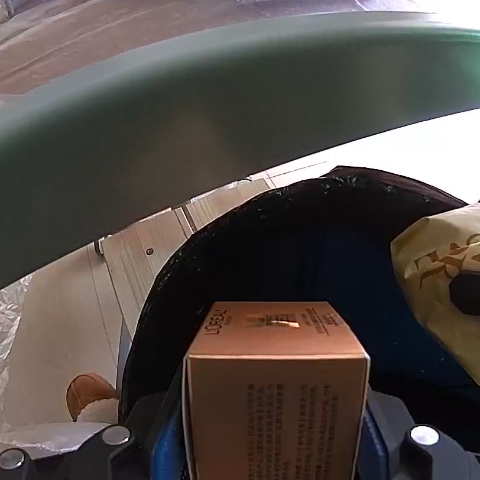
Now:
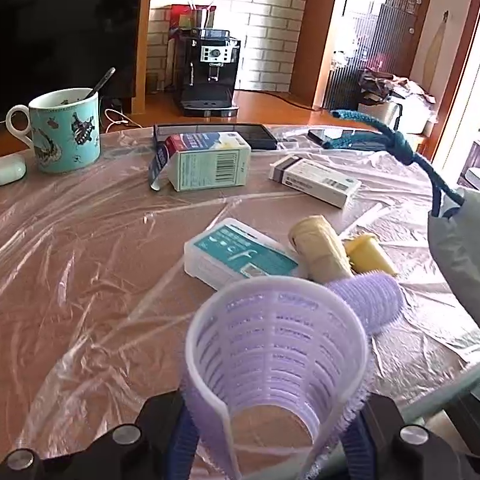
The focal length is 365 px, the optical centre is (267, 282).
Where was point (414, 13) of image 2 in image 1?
out of view
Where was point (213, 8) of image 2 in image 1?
out of view
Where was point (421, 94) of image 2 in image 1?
out of view
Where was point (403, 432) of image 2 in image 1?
on the gripper
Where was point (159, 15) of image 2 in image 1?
out of view
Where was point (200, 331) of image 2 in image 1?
moved
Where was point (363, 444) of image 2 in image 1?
on the gripper
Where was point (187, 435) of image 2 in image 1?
on the gripper
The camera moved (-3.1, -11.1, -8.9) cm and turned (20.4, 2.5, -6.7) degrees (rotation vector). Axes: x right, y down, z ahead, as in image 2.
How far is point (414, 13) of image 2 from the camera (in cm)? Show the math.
Same point in image 1: out of view, so can't triangulate
Depth: about 142.9 cm
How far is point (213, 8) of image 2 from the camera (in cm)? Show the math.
Same point in image 1: out of view, so can't triangulate
Depth: about 127.5 cm
